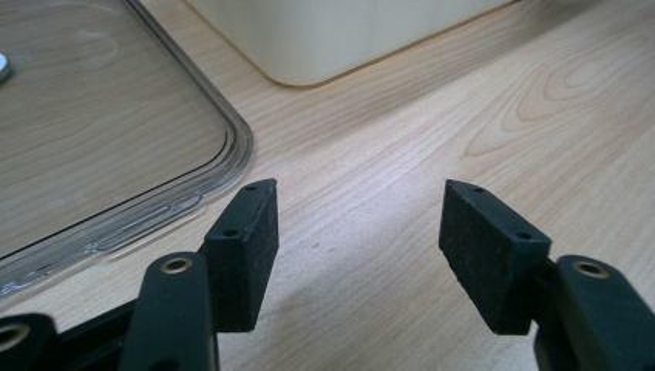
Range to the spot at pixel x=31, y=56?
A. 53 mm B. 103 mm C. 201 mm
C
Range to the spot at pixel x=101, y=251?
A. 252 mm B. 125 mm
B
Range to the spot at pixel x=317, y=81?
A. 92 mm B. 187 mm
B
Range to the spot at pixel x=373, y=268?
A. 125 mm B. 268 mm
A
Range to the spot at pixel x=564, y=102?
A. 125 mm B. 190 mm
B
Range to the spot at pixel x=138, y=61?
A. 202 mm B. 360 mm
A
How far away from the viewer does the spot at pixel x=527, y=224 sit?
A. 73 mm B. 44 mm C. 119 mm D. 27 mm
A
What is the Euclidean distance between the spot at pixel x=101, y=251 and the spot at pixel x=138, y=61?
A. 129 mm B. 62 mm C. 562 mm D. 270 mm
A
